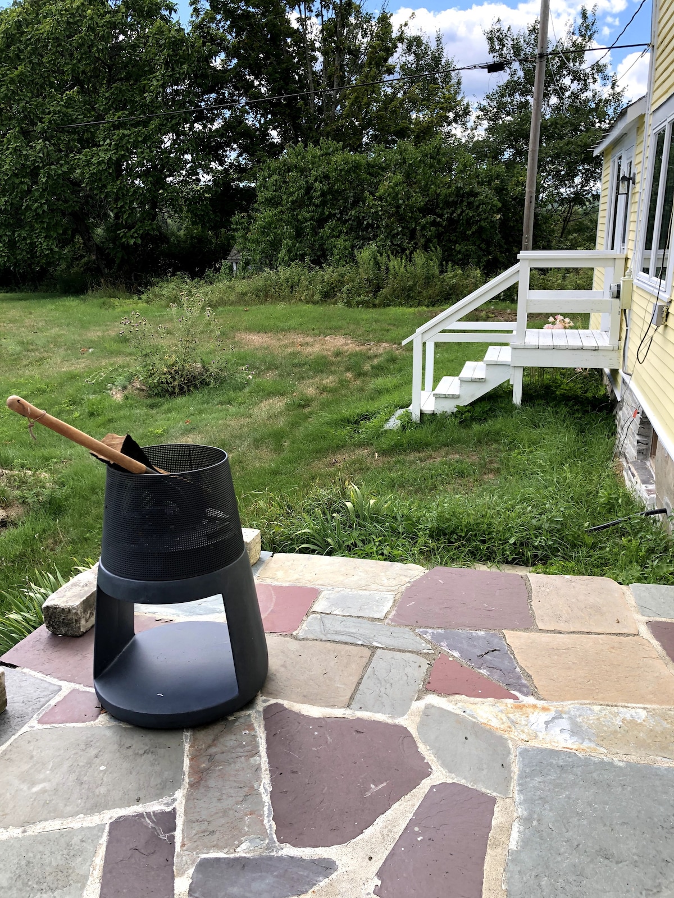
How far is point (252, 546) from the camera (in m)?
3.340
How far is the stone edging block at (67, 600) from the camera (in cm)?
266.8
